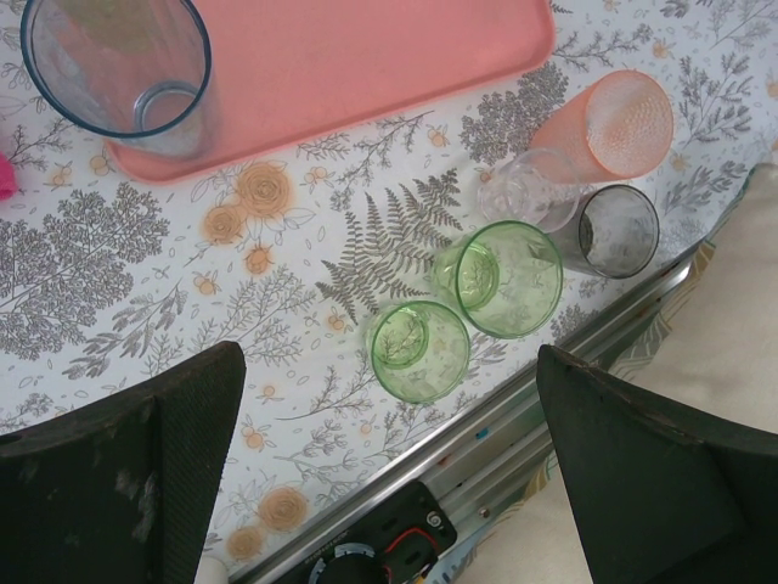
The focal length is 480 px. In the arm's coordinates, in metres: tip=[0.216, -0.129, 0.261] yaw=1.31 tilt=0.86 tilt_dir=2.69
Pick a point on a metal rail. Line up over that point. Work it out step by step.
Metal rail: pixel (486, 428)
Where the gripper would land: (325, 305)
Error right in the picture: about 0.151 m
Error up in the picture: about -0.117 m
Picture right, in the arm's axes = (cos(yaw), sin(yaw)) = (cos(1.31), sin(1.31)) = (0.258, 0.966)
Picture up, in the arm's axes = (-sin(yaw), cos(yaw)) = (-0.966, 0.258)
Move = error right * picture right + error up * picture up = 0.151 * (0.258, 0.966) + (-0.117) * (-0.966, 0.258) = (0.152, 0.116) m
Goal = tip + move = (0.216, -0.129) + (0.152, 0.116) = (0.368, -0.013) m
Distance to move = sqrt(0.152^2 + 0.116^2) = 0.191 m
Already lined up (within 0.02 m)? 0.191 >= 0.02, so no
